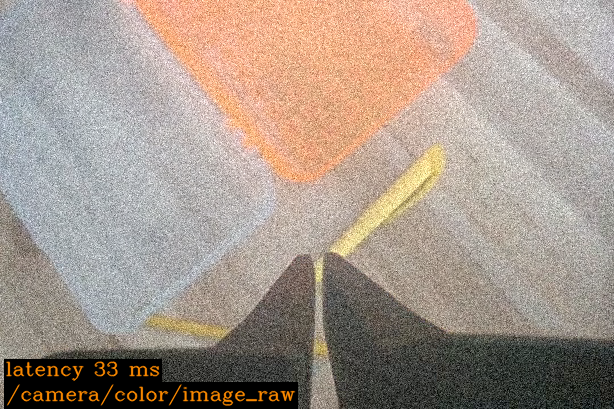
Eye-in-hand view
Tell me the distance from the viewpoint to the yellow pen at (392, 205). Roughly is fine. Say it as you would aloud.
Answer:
twenty-one centimetres
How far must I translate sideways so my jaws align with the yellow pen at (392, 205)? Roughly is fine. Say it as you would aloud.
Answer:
right: five centimetres
